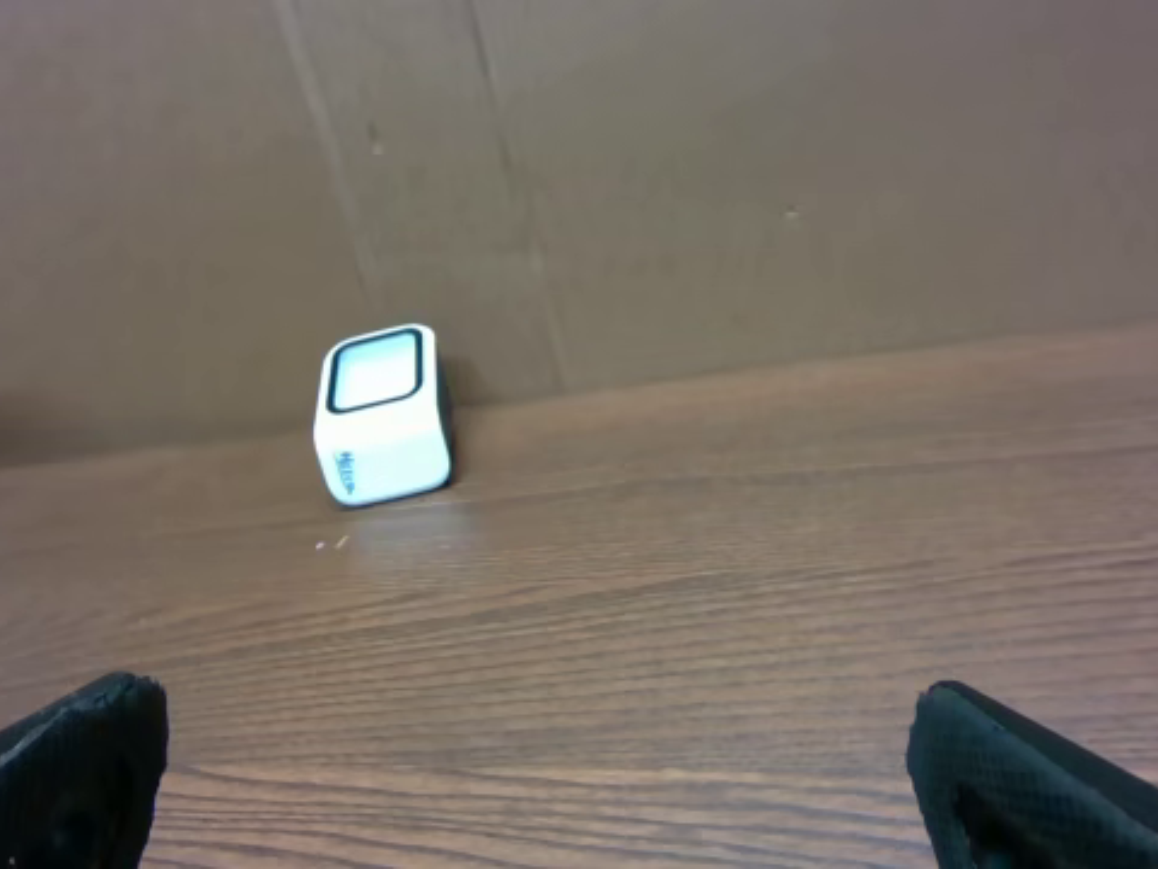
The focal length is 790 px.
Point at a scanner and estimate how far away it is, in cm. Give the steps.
Pixel: (382, 413)
Endpoints: (313, 429), (441, 406)
Size in the image = sqrt((441 - 313)^2 + (429 - 406)^2) = 130 px
True size: about 9.1 cm
Depth = focal length * true size / size in the image = 790 * 9.1 / 130 = 55.3 cm
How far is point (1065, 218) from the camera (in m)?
0.51
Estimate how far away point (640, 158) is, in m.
0.56
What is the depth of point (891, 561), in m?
0.37
